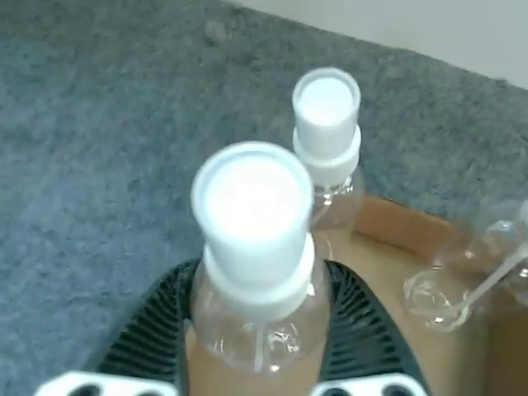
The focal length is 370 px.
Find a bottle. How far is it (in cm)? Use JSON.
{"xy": [327, 94], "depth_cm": 10.0}
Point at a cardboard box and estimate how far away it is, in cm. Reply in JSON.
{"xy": [479, 359], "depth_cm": 20.0}
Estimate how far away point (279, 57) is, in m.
0.31
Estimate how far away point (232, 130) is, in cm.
27.4
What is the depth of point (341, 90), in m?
0.10
